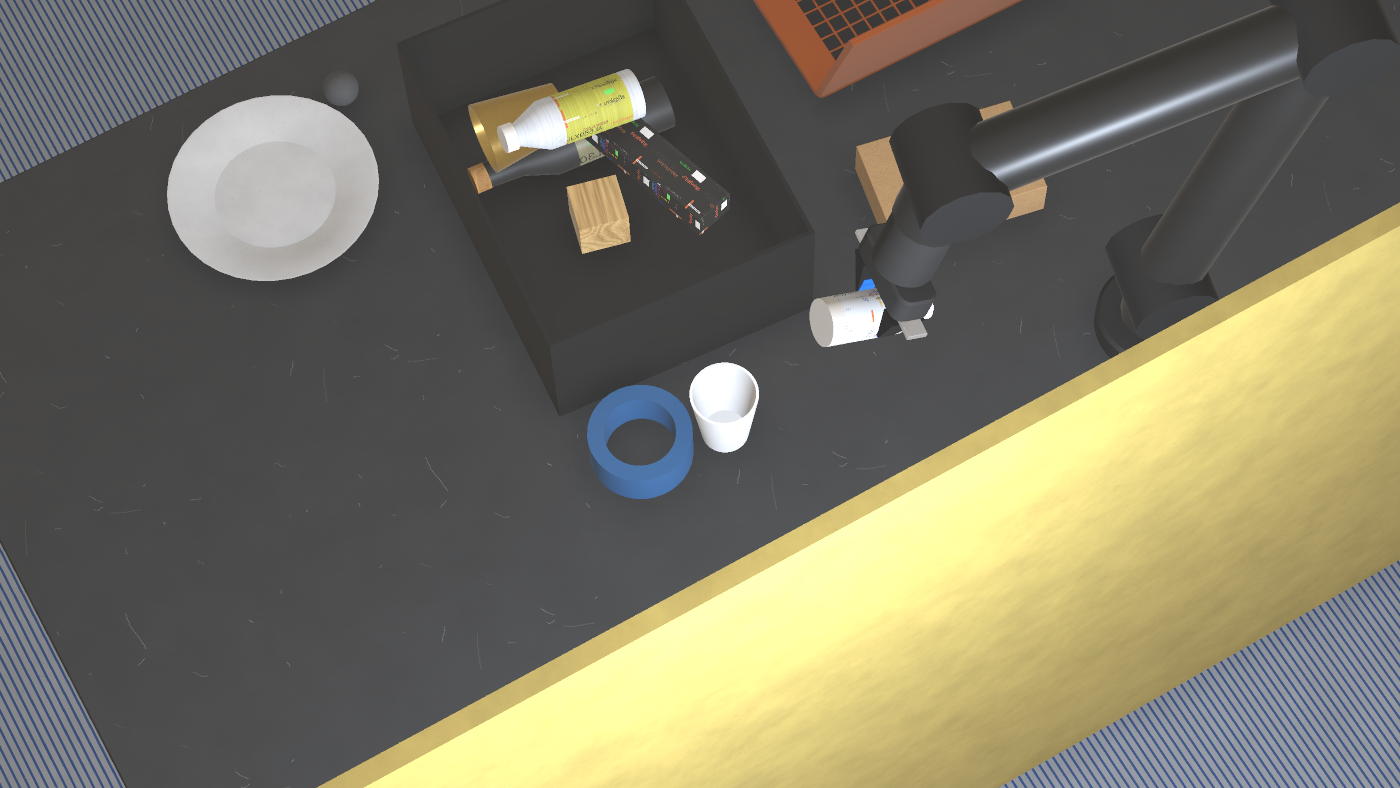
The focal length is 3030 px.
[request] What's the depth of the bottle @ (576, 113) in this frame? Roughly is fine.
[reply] 3.2 m.
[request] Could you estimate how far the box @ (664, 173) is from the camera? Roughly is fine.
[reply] 3.2 m.
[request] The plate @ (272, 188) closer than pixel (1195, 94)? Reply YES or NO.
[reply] NO.
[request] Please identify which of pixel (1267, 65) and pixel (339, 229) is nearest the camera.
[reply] Pixel (1267, 65).
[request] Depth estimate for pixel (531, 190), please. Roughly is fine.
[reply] 3.3 m.
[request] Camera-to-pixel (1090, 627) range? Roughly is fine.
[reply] 3.3 m.
